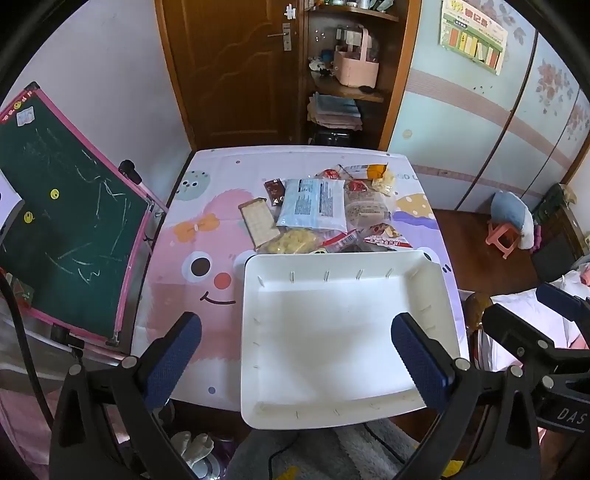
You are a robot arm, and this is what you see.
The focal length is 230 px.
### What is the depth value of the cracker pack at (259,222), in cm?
46.2 cm

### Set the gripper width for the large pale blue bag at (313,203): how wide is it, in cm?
12.2 cm

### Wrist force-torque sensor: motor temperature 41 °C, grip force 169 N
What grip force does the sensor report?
169 N

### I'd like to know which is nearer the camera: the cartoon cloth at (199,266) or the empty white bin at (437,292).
the empty white bin

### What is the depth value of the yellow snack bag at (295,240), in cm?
40.8 cm

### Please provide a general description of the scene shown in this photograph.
The photograph shows an indoor room with a table covered by a cartoon-patterned cloth, on which an empty white tray and a group of packaged items rest. A green chalkboard stands to the left, while a brown door, shelves and pale decorated panels are visible in the background. Dark gripper parts appear in the lower corners.

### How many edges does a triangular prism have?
Nine edges

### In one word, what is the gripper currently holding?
Nothing

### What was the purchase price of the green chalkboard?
The photo cannot show that.

